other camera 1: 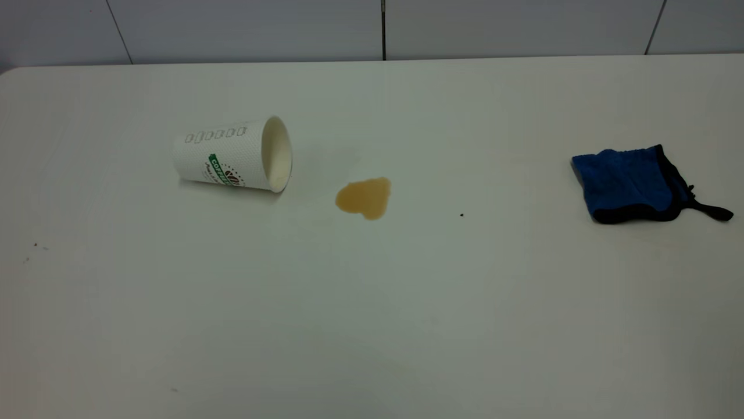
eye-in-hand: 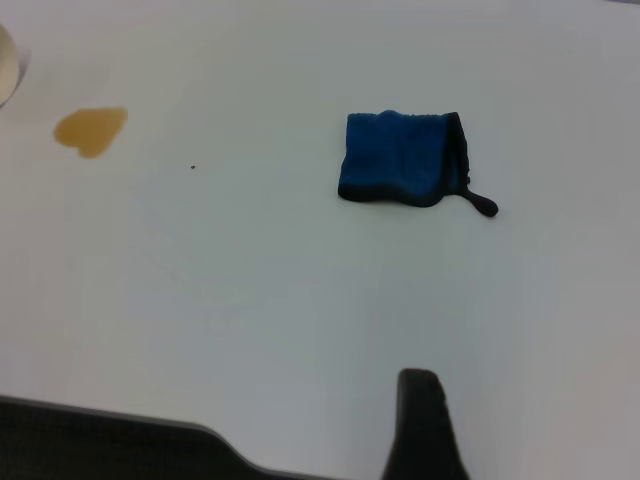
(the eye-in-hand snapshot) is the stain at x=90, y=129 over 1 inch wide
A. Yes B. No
A
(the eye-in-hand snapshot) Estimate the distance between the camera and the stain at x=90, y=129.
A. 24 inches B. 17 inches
A
